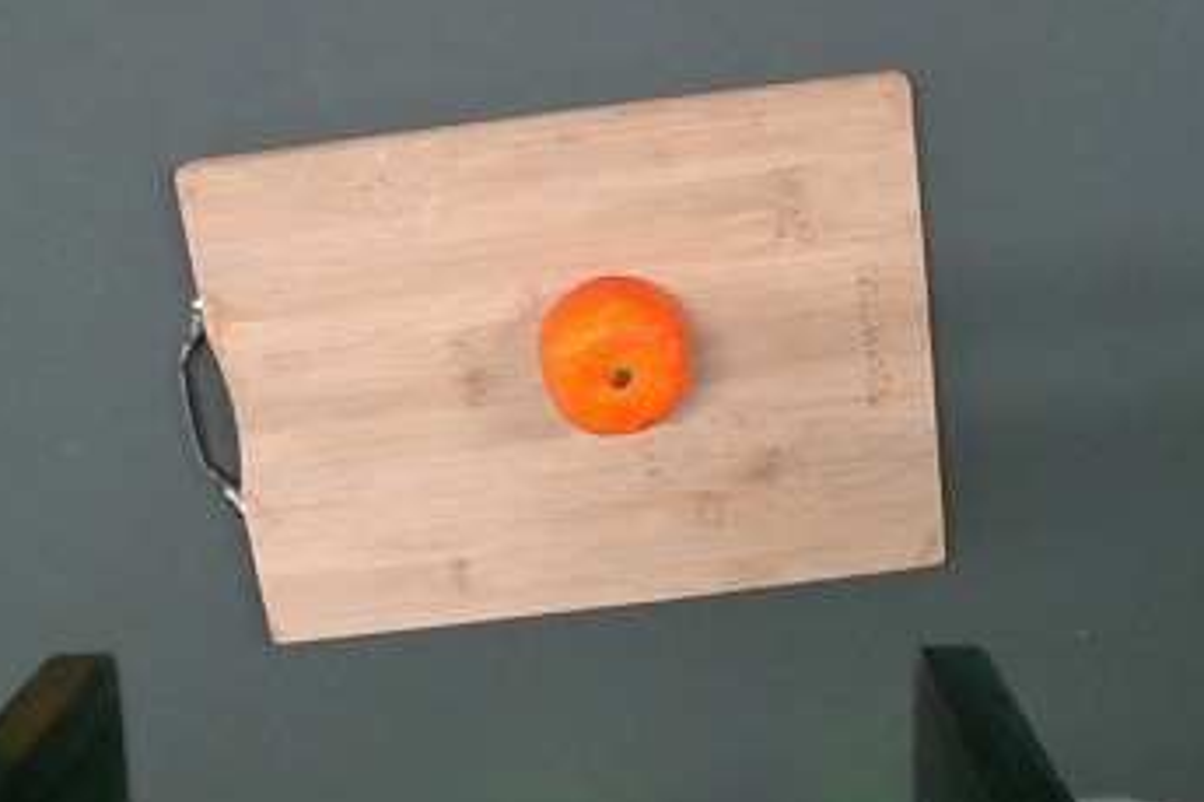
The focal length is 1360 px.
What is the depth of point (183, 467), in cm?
64.9
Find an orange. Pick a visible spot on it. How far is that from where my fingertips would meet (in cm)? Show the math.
Where the fingertips would meet: pixel (523, 738), depth ~ 16.4 cm
Orange: pixel (610, 341), depth ~ 56.8 cm
Forward = object depth - fingertip depth = 56.8 - 16.4 = 40.4 cm
Right of the fingertips ~ 1.1 cm
Down from the fingertips ~ -1.4 cm
Total distance = sqrt(forward**2 + right**2 + down**2) = sqrt(40.4**2 + 1.1**2 + (-1.4)**2) = 40.4 cm
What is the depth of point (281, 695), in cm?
67.7
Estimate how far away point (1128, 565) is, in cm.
66.7
